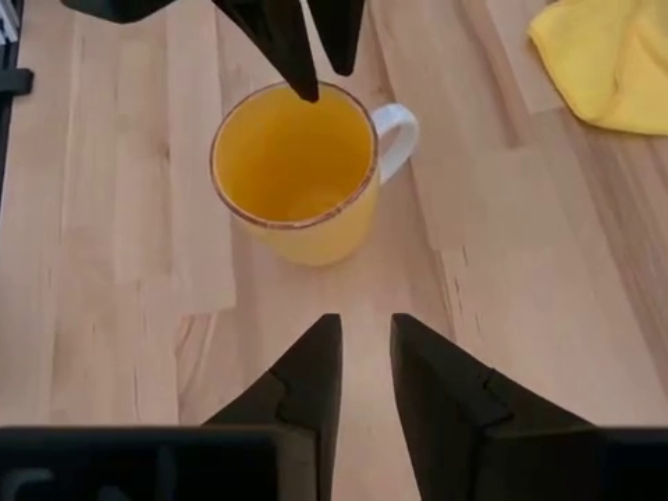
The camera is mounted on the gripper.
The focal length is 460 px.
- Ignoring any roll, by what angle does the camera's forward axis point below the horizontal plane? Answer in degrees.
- around 69°
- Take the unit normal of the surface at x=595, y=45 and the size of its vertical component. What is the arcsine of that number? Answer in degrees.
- around 87°
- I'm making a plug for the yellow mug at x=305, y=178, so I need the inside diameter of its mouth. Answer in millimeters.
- around 77 mm
